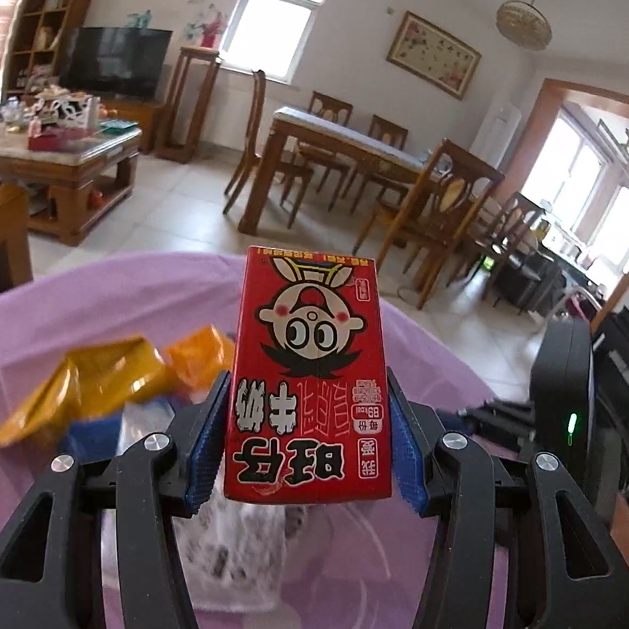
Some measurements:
Where is the TV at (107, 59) vertically in the frame compared to the red carton at (309, 421), up or down?
A: down B: up
=> B
The TV stays put; to reach it, must the red carton at (309, 421) move farther from the camera or closer to it?
A: closer B: farther
=> B
Is the red carton at (309, 421) narrower than a width of 0.9 in?
A: Yes B: No
=> B
On the image's horizontal axis, does the TV fall left or right of the red carton at (309, 421)?
A: left B: right
=> A
